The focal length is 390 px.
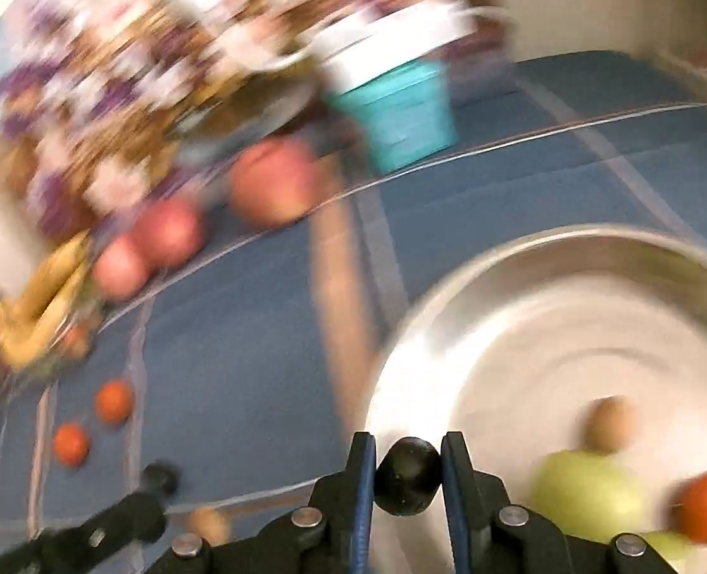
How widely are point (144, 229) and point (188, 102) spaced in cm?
13.2

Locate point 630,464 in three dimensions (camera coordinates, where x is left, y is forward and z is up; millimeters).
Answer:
(-130, 134, -80)

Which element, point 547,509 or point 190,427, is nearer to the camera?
point 547,509

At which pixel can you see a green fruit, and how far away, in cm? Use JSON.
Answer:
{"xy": [586, 492], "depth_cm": 11.3}

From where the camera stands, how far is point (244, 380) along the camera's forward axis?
0.25 meters

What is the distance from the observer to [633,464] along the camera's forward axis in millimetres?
133

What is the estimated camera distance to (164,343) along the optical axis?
1.013 feet

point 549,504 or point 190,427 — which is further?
point 190,427

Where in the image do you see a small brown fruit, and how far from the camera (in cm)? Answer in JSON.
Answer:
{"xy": [209, 523], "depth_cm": 18.4}

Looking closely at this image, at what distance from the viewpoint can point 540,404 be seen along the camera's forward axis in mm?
171

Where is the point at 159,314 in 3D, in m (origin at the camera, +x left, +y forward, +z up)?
(0.186, 0.337, -0.020)

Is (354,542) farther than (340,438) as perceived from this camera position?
No

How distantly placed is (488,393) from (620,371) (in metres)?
0.07

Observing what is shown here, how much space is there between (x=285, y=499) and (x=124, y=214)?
1.220ft

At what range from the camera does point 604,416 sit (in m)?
0.14

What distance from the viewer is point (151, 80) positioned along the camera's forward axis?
31.0 cm

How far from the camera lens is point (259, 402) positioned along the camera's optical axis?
236 millimetres

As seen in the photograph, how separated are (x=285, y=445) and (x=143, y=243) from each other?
0.26 metres

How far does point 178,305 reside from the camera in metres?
0.33
